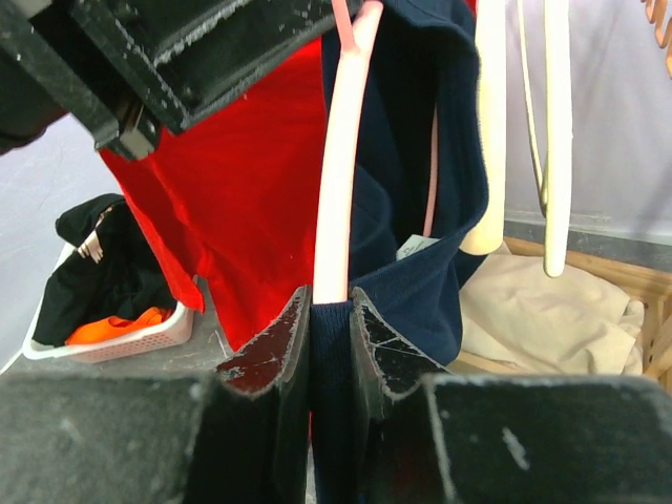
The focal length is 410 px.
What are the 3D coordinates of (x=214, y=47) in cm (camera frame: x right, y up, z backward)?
(-4.3, 7.2, -14.3)

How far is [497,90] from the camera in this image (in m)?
0.209

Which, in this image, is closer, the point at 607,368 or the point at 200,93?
the point at 200,93

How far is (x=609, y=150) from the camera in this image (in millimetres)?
600

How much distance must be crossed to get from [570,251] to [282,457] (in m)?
0.667

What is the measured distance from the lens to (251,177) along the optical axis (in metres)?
0.459

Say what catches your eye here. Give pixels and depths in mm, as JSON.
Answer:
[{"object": "cloth", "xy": [336, 327], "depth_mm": 118}]

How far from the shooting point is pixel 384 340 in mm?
94

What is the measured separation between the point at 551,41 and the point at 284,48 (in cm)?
16.0

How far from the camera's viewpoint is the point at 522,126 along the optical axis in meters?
0.616

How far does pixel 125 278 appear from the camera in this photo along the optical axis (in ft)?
2.092

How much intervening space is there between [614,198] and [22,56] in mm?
767

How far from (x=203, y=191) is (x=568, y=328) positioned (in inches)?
18.37

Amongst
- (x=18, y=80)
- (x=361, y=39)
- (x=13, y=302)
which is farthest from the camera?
(x=13, y=302)

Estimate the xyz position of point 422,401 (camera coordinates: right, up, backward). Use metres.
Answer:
(0.008, -0.014, -0.039)

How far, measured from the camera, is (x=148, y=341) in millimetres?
646

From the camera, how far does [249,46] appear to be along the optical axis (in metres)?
0.147

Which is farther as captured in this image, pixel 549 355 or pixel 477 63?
pixel 549 355
